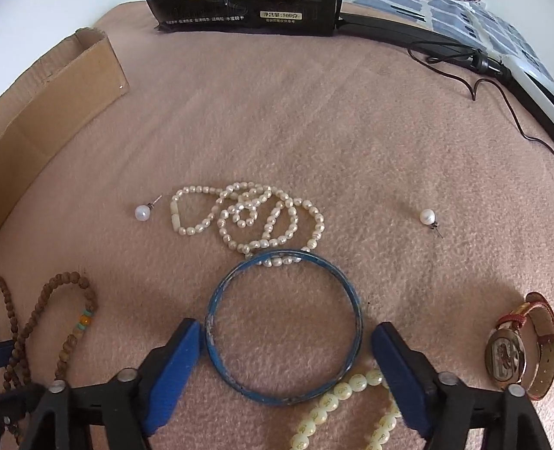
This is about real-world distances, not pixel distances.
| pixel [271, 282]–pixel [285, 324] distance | 20 millimetres |
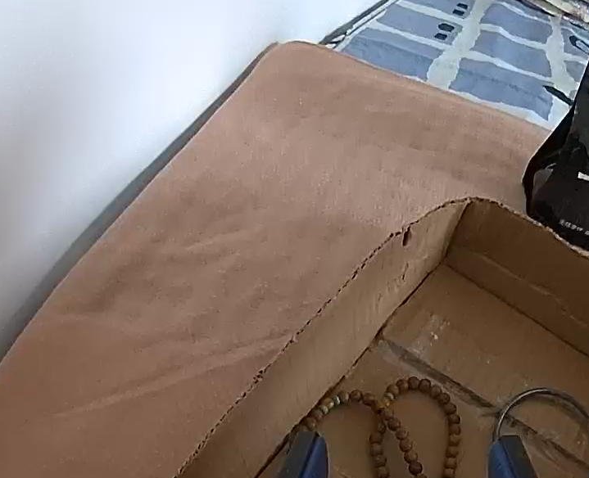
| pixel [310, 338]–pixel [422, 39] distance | 581 millimetres |
